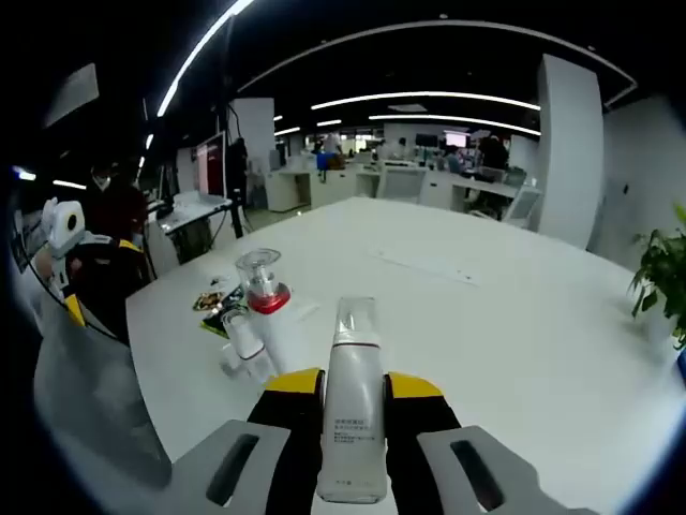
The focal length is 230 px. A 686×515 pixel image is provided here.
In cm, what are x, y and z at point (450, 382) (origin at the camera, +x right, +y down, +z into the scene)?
(12.3, 14.6, 24.9)

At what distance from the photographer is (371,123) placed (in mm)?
4815

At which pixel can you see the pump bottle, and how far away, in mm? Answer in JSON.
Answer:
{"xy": [268, 311], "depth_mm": 197}

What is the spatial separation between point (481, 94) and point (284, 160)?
4160mm

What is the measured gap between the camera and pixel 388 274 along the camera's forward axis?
492 mm

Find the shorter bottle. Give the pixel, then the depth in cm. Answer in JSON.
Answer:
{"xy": [244, 341], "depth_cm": 18.8}

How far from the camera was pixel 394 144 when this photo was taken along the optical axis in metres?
4.88

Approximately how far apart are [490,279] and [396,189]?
59.88 inches

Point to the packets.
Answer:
(220, 311)

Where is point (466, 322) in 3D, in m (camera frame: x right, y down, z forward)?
(0.189, 0.091, 0.346)

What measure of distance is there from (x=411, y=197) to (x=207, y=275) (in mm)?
1764

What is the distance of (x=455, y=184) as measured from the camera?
2.08 metres

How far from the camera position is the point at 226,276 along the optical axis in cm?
50.0

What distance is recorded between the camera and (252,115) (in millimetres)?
3652

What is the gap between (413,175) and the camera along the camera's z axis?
179.0 cm

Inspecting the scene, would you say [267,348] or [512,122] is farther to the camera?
[512,122]

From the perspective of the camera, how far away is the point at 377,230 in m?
0.74

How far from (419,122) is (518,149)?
8.188ft

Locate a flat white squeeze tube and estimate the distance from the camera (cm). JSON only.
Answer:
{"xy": [352, 402], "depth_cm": 8.4}

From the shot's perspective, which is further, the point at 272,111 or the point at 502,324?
the point at 272,111

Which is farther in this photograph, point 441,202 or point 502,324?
point 441,202
